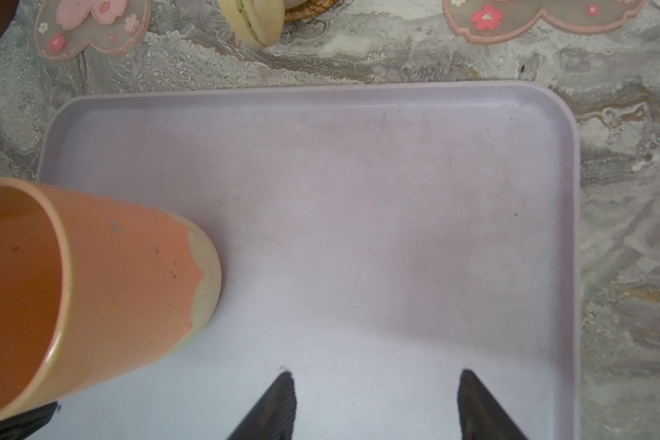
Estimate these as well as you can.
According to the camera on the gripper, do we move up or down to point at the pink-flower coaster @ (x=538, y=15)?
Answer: up
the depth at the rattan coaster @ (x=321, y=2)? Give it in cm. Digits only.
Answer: 20.5
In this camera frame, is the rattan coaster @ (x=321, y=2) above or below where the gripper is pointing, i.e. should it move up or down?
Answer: up
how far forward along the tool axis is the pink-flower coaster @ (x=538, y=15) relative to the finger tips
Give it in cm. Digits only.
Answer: 15.4
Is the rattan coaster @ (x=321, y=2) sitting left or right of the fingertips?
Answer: left
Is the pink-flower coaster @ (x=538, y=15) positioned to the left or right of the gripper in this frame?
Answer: right
